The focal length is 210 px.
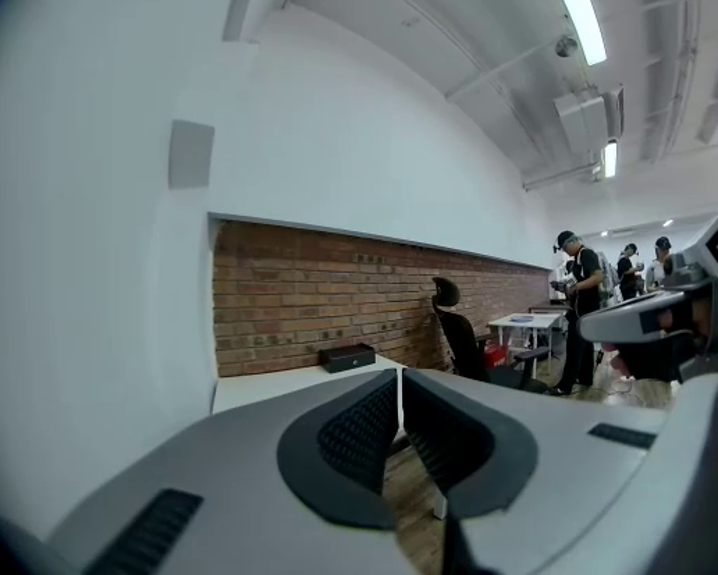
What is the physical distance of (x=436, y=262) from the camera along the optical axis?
153.0 cm

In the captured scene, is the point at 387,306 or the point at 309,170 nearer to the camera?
the point at 309,170

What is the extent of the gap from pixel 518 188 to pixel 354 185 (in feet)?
9.903

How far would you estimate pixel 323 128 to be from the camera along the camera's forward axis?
0.916 metres

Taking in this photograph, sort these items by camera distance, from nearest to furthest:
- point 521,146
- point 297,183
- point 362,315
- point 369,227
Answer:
point 297,183, point 369,227, point 362,315, point 521,146

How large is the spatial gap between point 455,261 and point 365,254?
90.1 cm

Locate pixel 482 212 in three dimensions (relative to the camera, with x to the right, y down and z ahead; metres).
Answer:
(1.163, -0.714, 1.704)

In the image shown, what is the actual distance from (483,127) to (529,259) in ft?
6.406

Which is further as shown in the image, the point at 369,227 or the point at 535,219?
the point at 535,219

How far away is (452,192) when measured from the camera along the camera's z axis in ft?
4.798

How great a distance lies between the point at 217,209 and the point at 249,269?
0.965ft

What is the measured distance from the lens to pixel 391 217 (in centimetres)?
113.1

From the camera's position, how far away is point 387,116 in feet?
3.732

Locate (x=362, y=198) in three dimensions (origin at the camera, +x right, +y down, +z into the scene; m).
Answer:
(0.009, -0.461, 1.035)

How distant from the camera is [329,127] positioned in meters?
0.931

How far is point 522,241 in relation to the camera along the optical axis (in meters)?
2.293

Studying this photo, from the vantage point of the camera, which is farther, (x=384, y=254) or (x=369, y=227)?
(x=384, y=254)

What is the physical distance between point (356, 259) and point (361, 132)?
29.31 inches

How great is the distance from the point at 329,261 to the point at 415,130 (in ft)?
3.866

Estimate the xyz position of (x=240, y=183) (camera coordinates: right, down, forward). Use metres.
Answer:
(-0.486, -0.400, 0.743)

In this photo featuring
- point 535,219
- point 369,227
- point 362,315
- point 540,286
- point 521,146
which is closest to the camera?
point 369,227

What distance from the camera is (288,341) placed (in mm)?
987

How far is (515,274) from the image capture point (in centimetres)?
239.3
